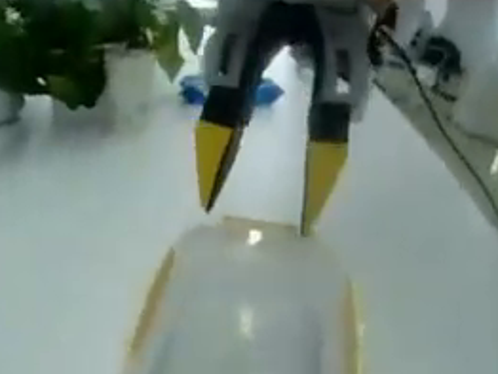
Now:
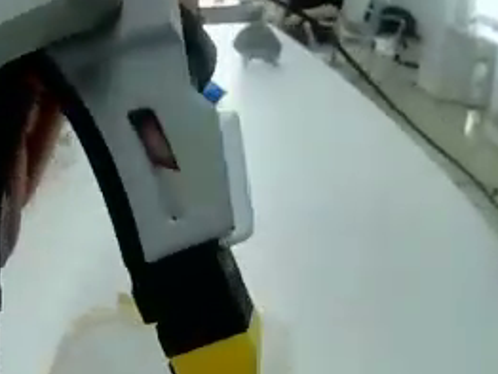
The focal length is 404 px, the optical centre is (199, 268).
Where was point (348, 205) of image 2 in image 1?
[383, 198]
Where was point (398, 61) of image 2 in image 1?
[436, 92]
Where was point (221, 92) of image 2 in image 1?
[280, 90]
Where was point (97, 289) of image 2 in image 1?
[176, 227]
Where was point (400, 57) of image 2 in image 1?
[438, 88]
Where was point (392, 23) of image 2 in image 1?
[436, 53]
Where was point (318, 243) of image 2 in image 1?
[358, 221]
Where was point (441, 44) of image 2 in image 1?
[481, 81]
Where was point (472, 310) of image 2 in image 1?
[476, 290]
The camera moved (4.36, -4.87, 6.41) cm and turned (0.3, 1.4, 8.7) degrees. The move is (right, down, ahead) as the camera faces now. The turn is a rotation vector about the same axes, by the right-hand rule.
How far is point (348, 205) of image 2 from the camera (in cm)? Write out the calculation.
Same point in image 1: (383, 198)
Lens distortion: too large to triangulate
Depth ≈ 37.5 cm
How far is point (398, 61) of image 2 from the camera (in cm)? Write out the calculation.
Same point in image 1: (436, 92)
Lens distortion: too large to triangulate
Depth ≈ 332.3 cm
